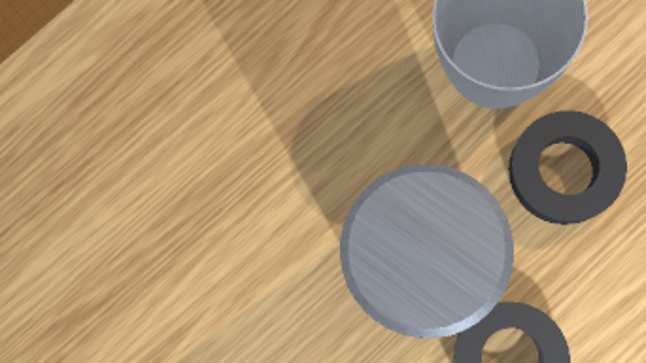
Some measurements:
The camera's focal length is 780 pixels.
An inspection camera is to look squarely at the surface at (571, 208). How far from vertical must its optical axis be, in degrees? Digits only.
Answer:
0
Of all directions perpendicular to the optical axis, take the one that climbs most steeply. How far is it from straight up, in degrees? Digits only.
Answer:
79
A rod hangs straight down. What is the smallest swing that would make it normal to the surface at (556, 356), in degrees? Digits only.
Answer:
0
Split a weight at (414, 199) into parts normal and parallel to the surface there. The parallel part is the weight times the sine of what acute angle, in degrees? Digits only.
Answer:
0
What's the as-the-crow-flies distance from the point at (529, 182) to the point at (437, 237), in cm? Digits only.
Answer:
11.1
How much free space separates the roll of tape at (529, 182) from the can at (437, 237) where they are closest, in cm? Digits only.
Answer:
2.5
